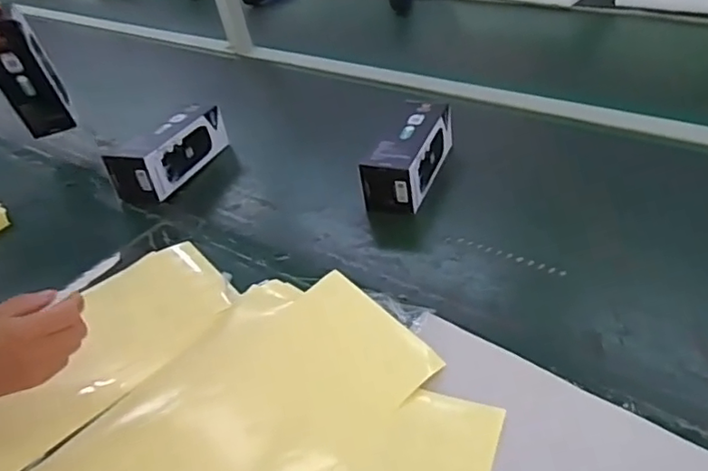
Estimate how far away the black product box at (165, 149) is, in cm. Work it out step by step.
Edge pixels: (112, 184), (226, 130)
Actual size ≈ 20.0 cm
Size in the image = √((226 − 112)² + (184 − 130)²) = 126 px
Focal length ≈ 570 px
Distance from the camera = focal length × actual size ÷ size in the image = 570 × 20.0 ÷ 126 = 90.5 cm
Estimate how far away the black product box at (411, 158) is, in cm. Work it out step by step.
Edge pixels: (435, 103), (375, 212)
Actual size ≈ 18.2 cm
Size in the image = √((435 − 375)² + (212 − 103)²) = 124 px
Distance from the camera = focal length × actual size ÷ size in the image = 570 × 18.2 ÷ 124 = 83.7 cm
